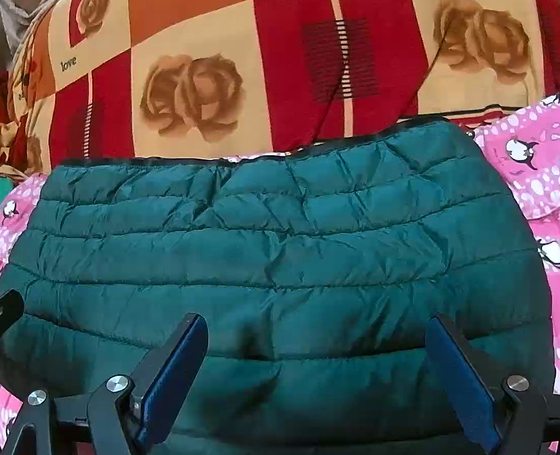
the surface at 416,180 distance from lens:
21 cm.
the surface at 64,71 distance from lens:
54 cm.
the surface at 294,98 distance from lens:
46 cm.
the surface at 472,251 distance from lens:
16 cm.
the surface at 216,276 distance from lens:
18 cm.
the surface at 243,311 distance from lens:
16 cm.
